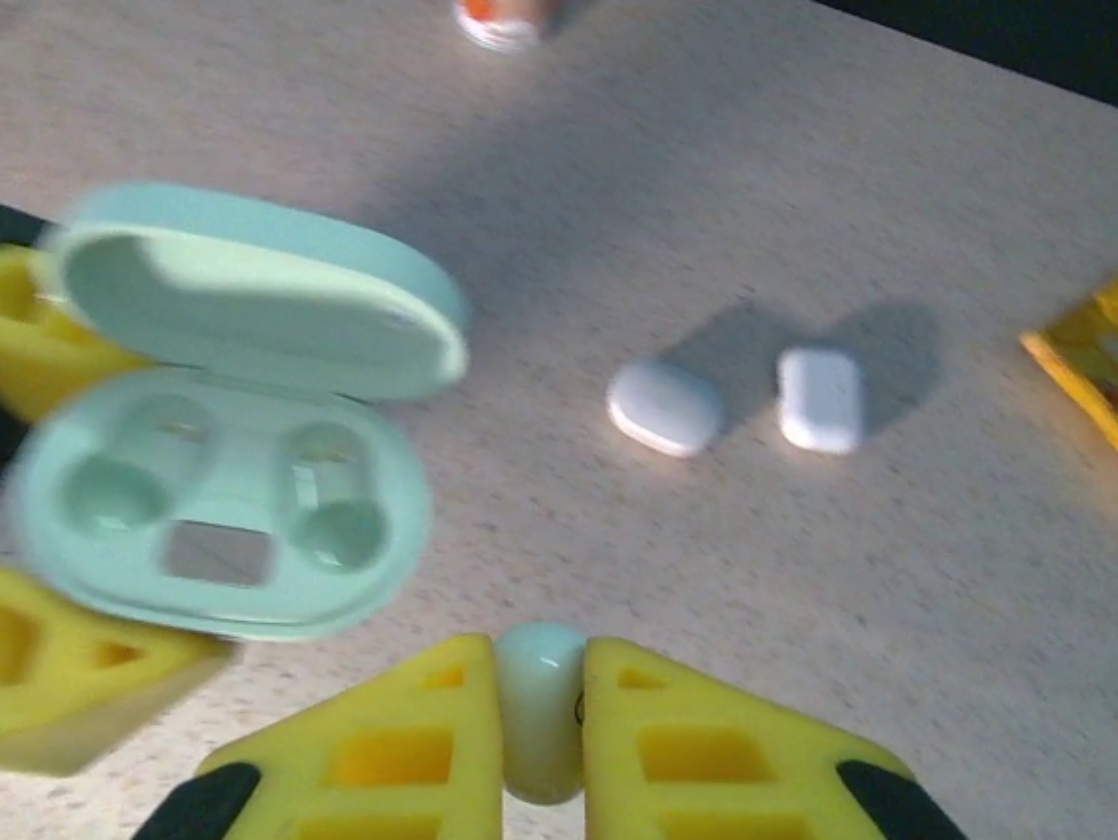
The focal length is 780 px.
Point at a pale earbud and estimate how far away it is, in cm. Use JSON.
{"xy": [540, 698], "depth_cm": 8.4}
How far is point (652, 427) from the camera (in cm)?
39.1
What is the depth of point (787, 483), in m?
0.41
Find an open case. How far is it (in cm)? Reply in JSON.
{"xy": [224, 514], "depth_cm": 11.5}
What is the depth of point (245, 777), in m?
0.06
